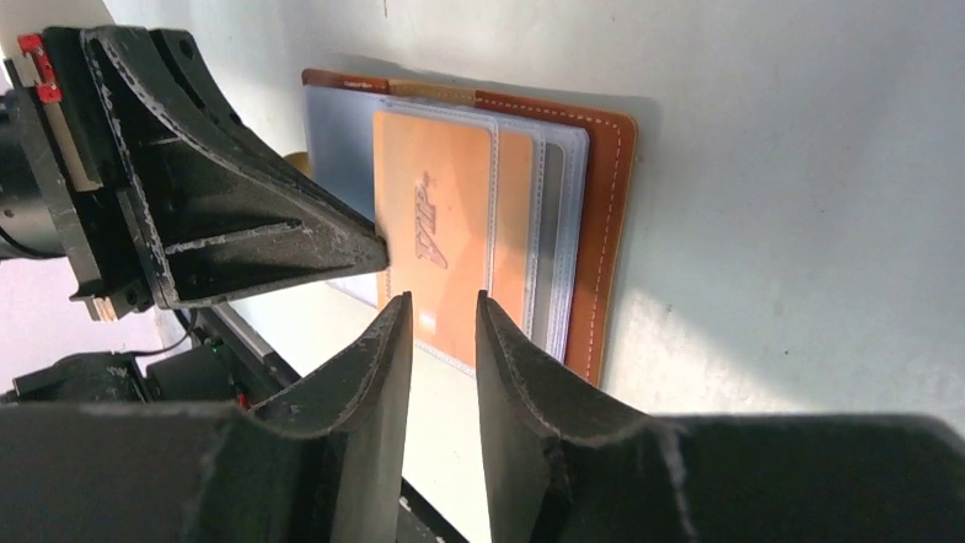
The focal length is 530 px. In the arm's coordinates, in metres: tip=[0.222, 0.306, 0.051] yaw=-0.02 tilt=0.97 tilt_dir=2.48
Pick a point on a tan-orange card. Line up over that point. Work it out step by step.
Tan-orange card: at (430, 152)
Going straight down, the gripper lands at: (514, 279)
Error right in the picture ≈ -0.037 m
Error up in the picture ≈ 0.035 m
Picture right, in the arm's axes = (cos(yaw), sin(yaw)) = (cos(-0.02), sin(-0.02)) = (1.000, -0.020)
Picture up, in the arm's axes = (-sin(yaw), cos(yaw)) = (0.020, 1.000)
Move = error right · picture right + error up · picture up = -0.037 · (1.000, -0.020) + 0.035 · (0.020, 1.000) = (-0.036, 0.036) m
New position = tip + move = (0.222, 0.306) + (-0.036, 0.036) = (0.186, 0.342) m
Distance to move = √((-0.036)² + 0.036²) = 0.051 m
Lined up before moving (within 0.02 m)? 0.051 ≥ 0.02, so no
